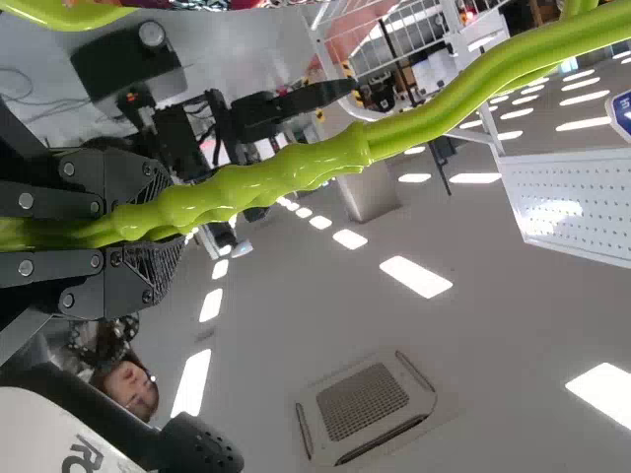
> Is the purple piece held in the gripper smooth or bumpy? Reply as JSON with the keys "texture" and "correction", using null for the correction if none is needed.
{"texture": "bumpy", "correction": "The piece in the gripper is lime green, not purple."}
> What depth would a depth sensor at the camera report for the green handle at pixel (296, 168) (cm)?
Depth: 11.6 centimeters.
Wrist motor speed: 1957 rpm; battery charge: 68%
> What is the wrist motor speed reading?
1957 rpm
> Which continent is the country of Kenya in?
Kenya is in Africa.
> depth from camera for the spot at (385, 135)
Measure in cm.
Depth: 12.0 centimeters.
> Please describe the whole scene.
A dark gripper is closed around a glossy, bumpy lime-green piece that stretches across the view. Behind it is an indoor space with rows of bright ceiling lights, a square ceiling vent and a white board with holes. Dark equipment and part of a person's face can also be seen.
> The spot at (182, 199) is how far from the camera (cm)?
12.2 centimeters.
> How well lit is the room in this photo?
Brightly lit
